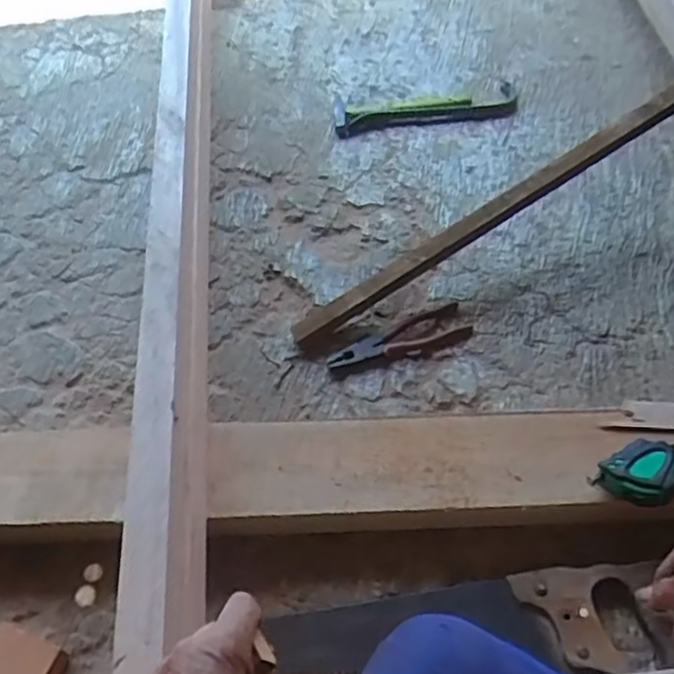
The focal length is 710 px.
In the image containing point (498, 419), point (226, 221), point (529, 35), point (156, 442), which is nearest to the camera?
point (156, 442)

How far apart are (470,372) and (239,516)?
1.141ft

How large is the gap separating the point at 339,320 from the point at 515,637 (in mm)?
446

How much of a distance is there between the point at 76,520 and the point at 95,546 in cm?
4.3

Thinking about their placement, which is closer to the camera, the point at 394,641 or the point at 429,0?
the point at 394,641

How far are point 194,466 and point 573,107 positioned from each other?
0.901 metres

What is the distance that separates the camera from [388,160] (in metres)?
1.170

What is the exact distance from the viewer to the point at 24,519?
0.793 m

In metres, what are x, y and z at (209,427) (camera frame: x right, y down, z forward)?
(-0.147, 0.105, 0.818)

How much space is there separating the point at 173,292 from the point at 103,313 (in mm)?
269

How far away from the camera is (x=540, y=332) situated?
0.939 metres

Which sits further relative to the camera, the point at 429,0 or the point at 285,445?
the point at 429,0

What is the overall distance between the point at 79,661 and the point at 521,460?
525mm

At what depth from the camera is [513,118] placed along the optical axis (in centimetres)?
120.4

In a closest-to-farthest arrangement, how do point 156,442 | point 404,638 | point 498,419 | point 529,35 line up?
point 404,638 < point 156,442 < point 498,419 < point 529,35

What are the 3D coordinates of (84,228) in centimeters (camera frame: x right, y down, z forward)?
(-40.7, -17.5, 114.2)

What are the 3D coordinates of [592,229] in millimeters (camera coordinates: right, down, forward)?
(376, -159, 1041)

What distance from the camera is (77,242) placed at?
112.1cm

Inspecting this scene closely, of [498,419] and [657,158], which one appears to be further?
[657,158]

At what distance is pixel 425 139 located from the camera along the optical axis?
1188 mm

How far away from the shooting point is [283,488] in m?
0.783

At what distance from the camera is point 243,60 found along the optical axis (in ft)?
4.374

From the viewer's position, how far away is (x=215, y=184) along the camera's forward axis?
114.1 centimetres
